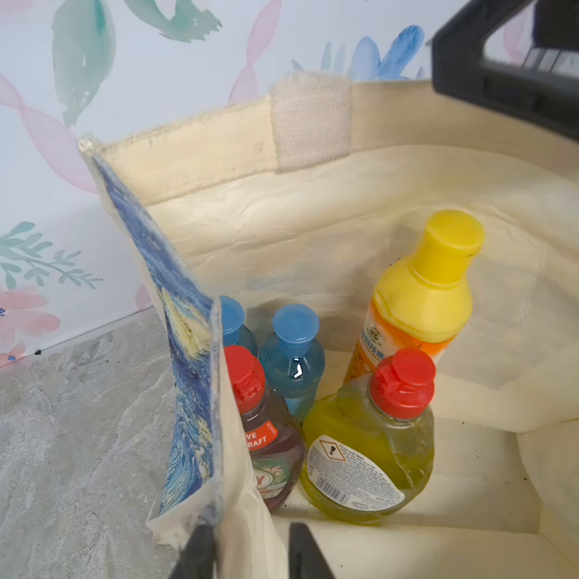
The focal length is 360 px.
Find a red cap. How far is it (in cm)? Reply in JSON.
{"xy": [402, 378], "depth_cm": 18.0}
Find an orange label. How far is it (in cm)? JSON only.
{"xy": [261, 437], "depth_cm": 20.9}
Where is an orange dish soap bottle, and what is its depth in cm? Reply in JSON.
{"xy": [420, 308], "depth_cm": 20.4}
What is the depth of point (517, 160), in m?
0.17
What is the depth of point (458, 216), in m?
0.19
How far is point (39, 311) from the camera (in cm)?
42.5
